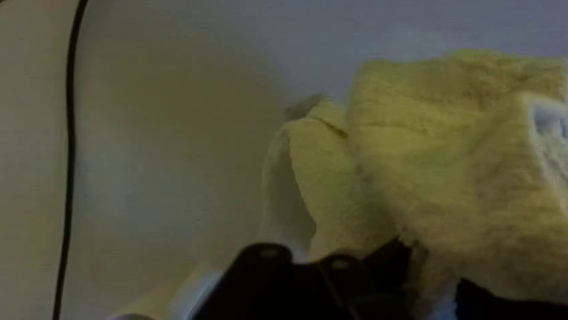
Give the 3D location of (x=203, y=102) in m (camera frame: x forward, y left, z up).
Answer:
(0.441, 0.069, 0.050)

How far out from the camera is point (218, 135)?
0.44 meters

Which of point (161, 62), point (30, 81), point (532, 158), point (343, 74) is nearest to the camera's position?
point (532, 158)

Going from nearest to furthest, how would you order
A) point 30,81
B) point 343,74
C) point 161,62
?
point 343,74
point 161,62
point 30,81

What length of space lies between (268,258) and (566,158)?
7.6 centimetres

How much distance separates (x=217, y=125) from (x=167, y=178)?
7.2 cm

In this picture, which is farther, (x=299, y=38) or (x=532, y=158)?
(x=299, y=38)

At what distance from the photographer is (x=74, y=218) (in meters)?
0.51

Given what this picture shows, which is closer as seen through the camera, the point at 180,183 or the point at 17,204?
the point at 180,183

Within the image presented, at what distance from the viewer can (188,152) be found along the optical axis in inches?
17.89

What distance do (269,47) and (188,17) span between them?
0.08m

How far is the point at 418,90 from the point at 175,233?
1.226 feet

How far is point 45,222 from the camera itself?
519mm

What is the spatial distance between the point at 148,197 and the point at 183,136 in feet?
0.23

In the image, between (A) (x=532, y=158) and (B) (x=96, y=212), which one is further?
(B) (x=96, y=212)

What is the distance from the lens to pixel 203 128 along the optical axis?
445 mm

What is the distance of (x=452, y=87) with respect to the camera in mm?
137

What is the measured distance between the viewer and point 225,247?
1.518 ft

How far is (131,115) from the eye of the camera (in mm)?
466

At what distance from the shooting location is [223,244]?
463 millimetres

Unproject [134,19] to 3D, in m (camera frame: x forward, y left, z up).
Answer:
(0.447, 0.128, 0.121)

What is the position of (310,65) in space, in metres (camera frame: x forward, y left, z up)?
(0.406, -0.022, 0.077)

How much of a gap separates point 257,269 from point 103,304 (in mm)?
451
